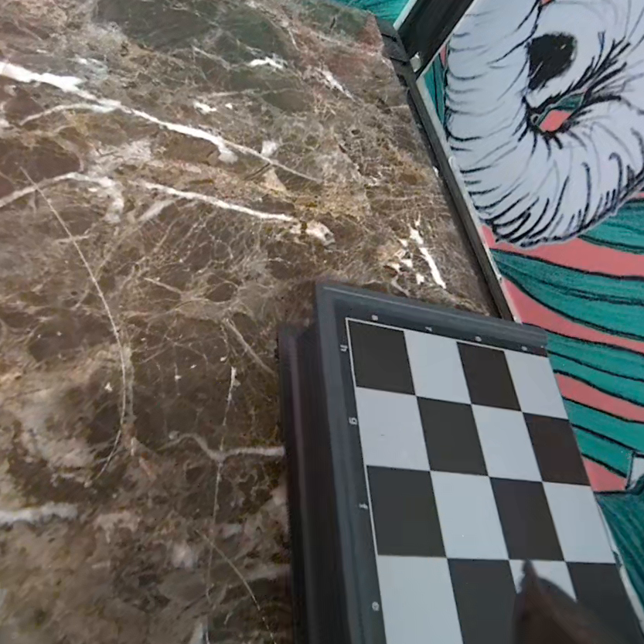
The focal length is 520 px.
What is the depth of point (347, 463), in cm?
18.3
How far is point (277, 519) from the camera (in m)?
0.204
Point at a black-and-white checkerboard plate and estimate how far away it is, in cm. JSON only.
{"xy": [437, 464], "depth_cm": 19.9}
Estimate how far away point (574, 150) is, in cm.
35.8
